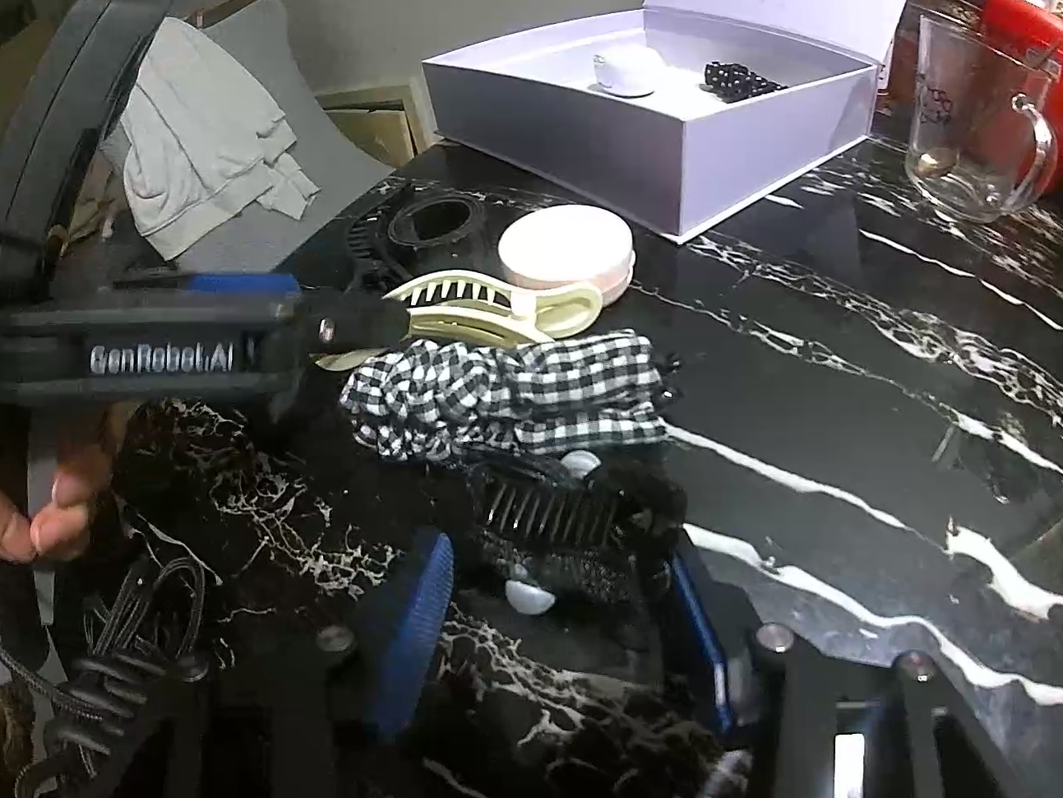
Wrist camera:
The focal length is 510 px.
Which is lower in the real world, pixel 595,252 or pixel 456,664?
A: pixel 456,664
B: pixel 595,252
A
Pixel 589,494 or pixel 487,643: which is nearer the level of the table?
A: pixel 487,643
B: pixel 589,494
A
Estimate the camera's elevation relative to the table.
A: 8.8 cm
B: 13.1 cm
B
